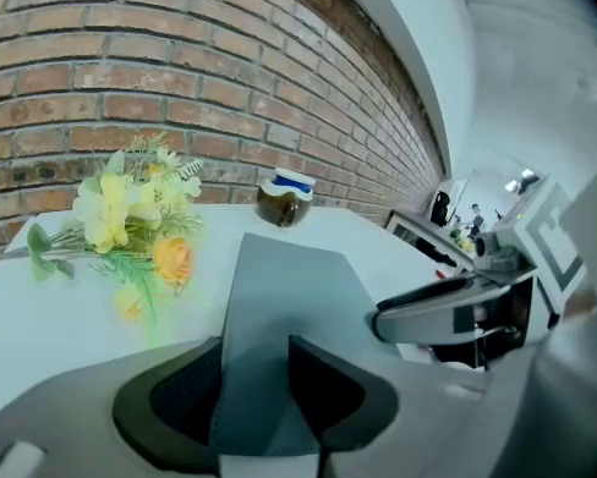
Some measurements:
the spot at pixel (267, 170) to the spot at pixel (187, 89) depth separation (inches) = 9.1
Distance (the cover at (281, 291), the spot at pixel (187, 89)) (inches) = 16.1
the cover at (281, 291) observed depth (inches) = 5.7
distance camera to the spot at pixel (267, 287) (inches) = 5.6
the spot at pixel (371, 286) depth (from camera) (inches) = 9.8
viewer distance to the spot at pixel (373, 267) (inches) = 12.3
more distant of the spot at pixel (286, 377) / the spot at pixel (348, 176) = spot at pixel (348, 176)
distance from the spot at pixel (373, 267) to the spot at pixel (371, 286) (inches) = 2.7
